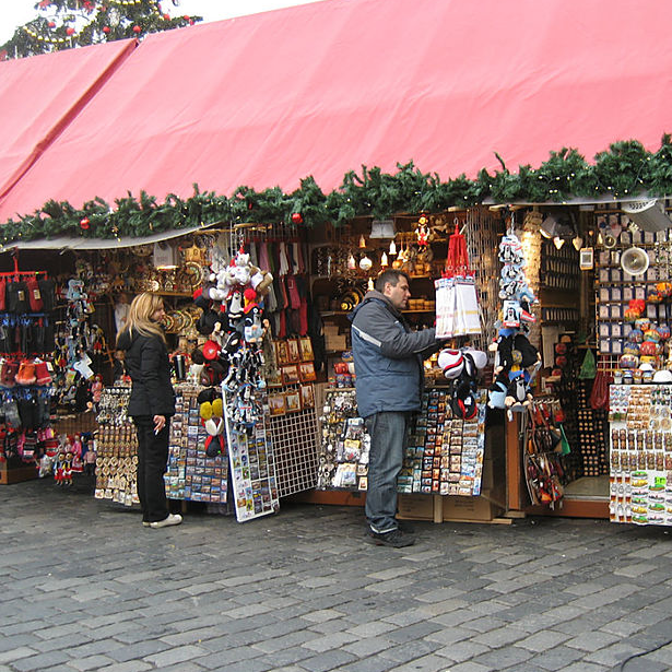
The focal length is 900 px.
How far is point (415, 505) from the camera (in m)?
7.203
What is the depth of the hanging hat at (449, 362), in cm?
639.5
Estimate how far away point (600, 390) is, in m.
7.582
